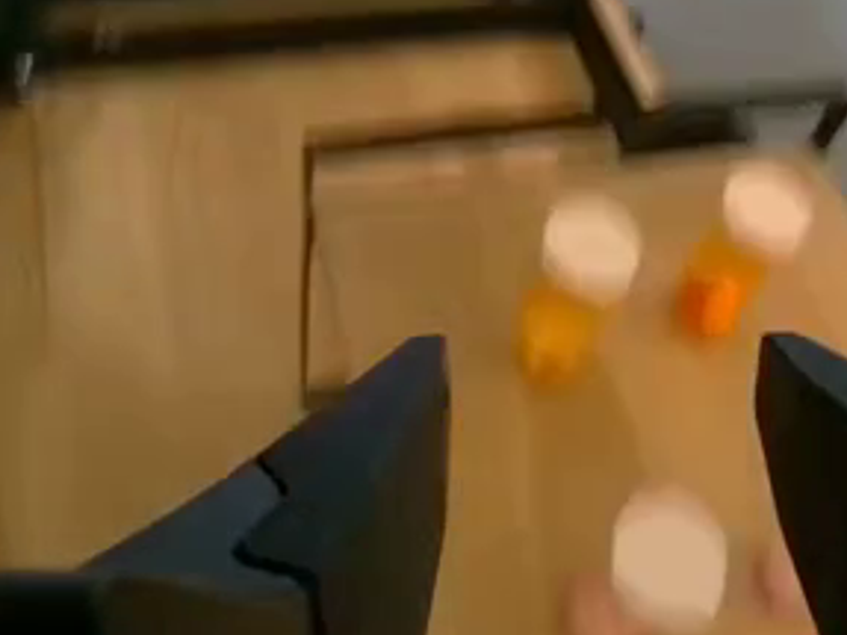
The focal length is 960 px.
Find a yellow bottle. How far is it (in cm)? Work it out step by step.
Pixel: (591, 240)
Opposite edges: (539, 282), (619, 303)
Size in the image = √((619 − 539)² + (303 − 282)²) = 83 px
Actual size ≈ 2.3 cm
Distance = focal length × actual size / size in the image = 960 × 2.3 / 83 = 26.6 cm
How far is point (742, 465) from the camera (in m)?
0.293
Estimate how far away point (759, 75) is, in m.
1.934
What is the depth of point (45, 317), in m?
0.435
